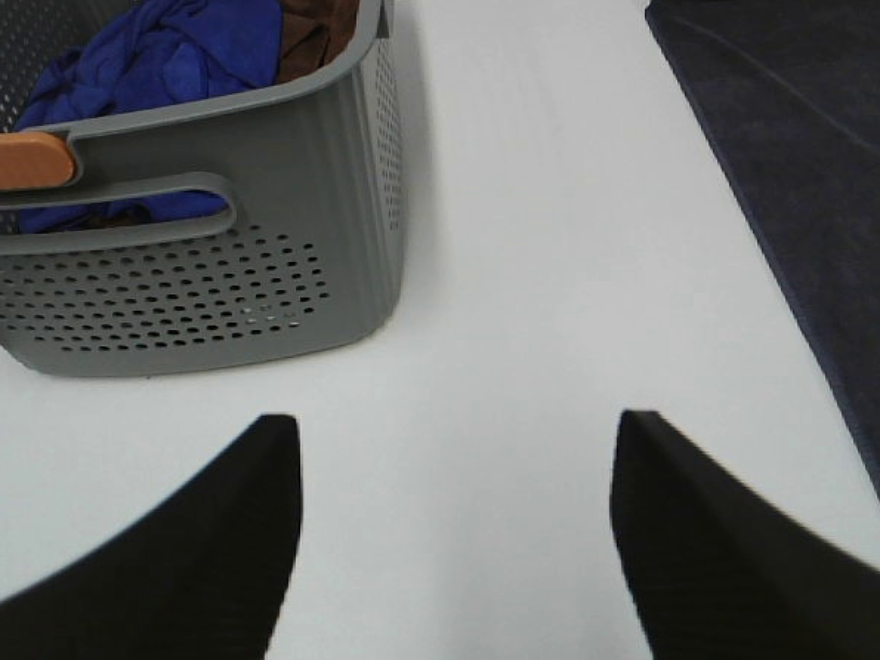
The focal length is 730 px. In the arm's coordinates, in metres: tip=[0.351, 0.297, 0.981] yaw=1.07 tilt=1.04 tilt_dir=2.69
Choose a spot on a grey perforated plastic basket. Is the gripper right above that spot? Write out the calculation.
Grey perforated plastic basket: at (206, 290)
Where the gripper would land: below the image
Error right in the image ≈ -0.133 m
Error up in the image ≈ 0.171 m
Image right, in the arm's axes = (cos(yaw), sin(yaw)) = (cos(1.07), sin(1.07)) = (0.480, 0.877)
Image up, in the arm's axes = (-sin(yaw), cos(yaw)) = (-0.877, 0.480)
Move = error right × image right + error up × image up = -0.133 × (0.480, 0.877) + 0.171 × (-0.877, 0.480) = (-0.214, -0.035) m
Target = tip + move = (0.351, 0.297) + (-0.214, -0.035) = (0.137, 0.262) m
Length of the move = √((-0.214)² + (-0.035)²) = 0.217 m
Lined up (within 0.02 m)? 0.217 ≥ 0.02, so no
